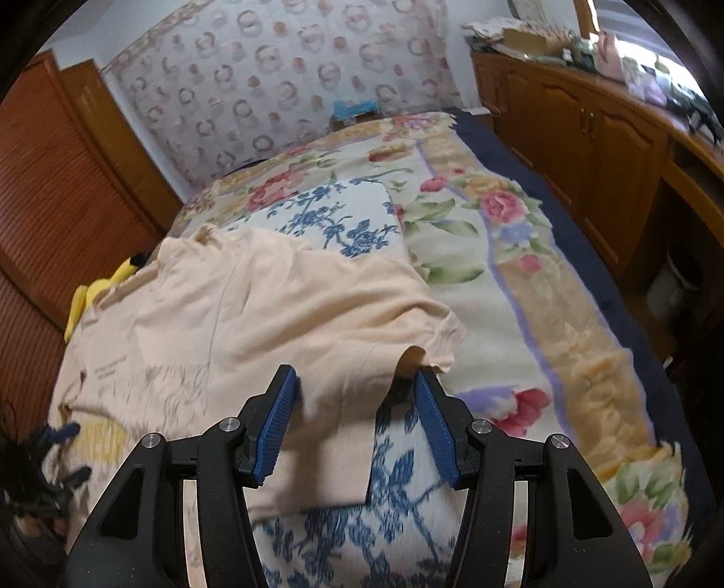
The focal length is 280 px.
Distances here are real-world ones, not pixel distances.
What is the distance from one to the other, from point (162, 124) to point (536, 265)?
2402 millimetres

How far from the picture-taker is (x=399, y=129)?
1.004 metres

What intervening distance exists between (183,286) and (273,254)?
0.113 meters

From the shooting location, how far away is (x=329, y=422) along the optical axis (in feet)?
0.394

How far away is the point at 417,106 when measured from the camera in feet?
4.976

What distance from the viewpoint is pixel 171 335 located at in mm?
212

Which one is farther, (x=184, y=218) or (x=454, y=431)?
(x=184, y=218)

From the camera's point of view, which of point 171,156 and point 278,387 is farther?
point 171,156

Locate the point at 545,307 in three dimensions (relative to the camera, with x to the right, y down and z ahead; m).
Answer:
(0.320, 0.013, 0.388)

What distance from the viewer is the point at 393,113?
1.565m

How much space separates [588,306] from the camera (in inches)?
13.93

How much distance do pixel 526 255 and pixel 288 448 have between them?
1.719 feet

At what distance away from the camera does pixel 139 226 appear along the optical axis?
1036 mm

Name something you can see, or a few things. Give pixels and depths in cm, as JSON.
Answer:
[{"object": "bed", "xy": [521, 271], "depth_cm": 44.5}]

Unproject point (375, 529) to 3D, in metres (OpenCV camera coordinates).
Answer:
(0.009, 0.102, 0.092)

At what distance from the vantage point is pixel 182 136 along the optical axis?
154.3cm

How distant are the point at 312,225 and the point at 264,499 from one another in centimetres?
21.1

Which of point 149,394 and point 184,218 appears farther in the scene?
point 184,218
